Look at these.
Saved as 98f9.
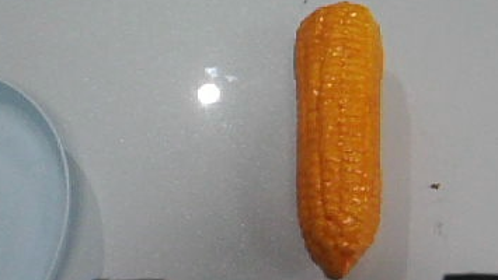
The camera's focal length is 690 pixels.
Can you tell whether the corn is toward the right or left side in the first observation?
right

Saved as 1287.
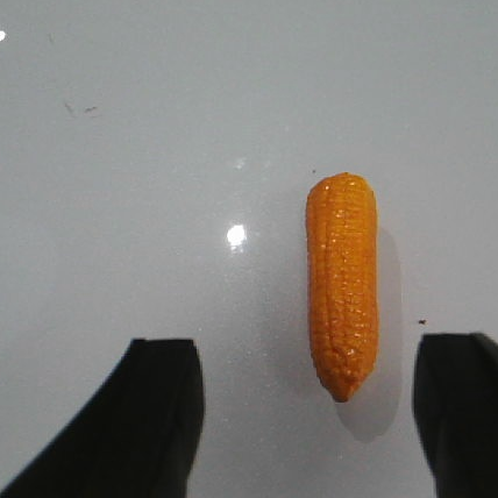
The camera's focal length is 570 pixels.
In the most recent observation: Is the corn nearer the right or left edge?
right

